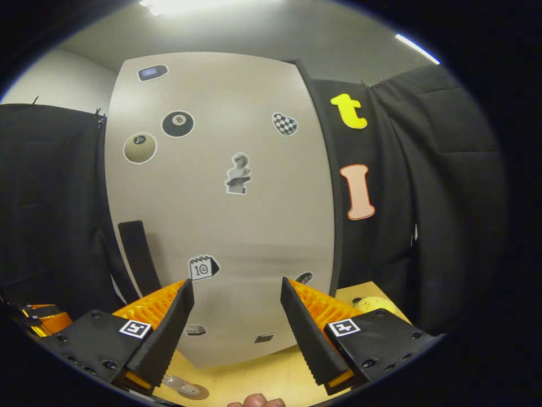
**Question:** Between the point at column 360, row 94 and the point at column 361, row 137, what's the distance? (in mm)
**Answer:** Around 396 mm.

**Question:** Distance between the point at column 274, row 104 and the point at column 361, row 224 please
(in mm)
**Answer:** Close to 825 mm.

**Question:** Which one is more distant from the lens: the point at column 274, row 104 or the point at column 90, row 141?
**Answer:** The point at column 90, row 141 is the farther one.

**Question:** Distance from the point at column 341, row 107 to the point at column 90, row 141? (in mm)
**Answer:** My estimate is 1652 mm.

